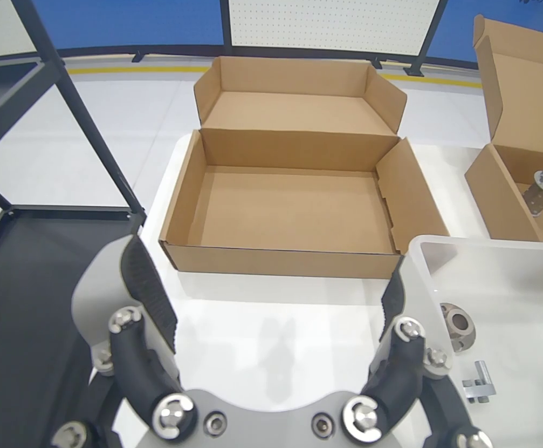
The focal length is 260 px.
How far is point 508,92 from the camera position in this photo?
424 millimetres

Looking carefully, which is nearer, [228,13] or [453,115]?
[228,13]

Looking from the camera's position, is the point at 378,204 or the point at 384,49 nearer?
the point at 378,204

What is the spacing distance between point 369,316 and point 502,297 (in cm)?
18.3

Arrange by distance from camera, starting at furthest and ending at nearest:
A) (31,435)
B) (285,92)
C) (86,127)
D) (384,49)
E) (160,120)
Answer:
(384,49) > (160,120) > (285,92) > (86,127) > (31,435)

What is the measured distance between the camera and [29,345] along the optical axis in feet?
1.204

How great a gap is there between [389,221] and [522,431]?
0.281 m

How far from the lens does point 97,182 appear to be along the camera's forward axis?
115.0 centimetres

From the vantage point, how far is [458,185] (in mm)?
442

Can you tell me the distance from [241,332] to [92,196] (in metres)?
1.151

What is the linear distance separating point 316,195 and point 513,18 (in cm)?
221.5

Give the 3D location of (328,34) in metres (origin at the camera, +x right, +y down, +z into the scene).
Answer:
(0.334, -1.120, 1.597)

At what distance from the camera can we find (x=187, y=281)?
304mm

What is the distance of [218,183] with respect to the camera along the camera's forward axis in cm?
40.6

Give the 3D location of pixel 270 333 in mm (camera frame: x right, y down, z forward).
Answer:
(-1, 120, 274)

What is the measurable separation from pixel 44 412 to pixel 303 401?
0.375 metres

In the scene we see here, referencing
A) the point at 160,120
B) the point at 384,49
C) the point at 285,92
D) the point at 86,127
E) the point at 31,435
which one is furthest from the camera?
the point at 384,49

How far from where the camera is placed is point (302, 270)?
0.305 meters

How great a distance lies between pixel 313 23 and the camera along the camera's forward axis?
1550 millimetres

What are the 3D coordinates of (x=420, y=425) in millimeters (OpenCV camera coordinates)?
(144, 193, 230)

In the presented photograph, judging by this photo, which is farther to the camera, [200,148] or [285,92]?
[285,92]

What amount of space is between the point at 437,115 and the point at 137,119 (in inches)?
72.27

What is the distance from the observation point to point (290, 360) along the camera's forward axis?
0.850 feet
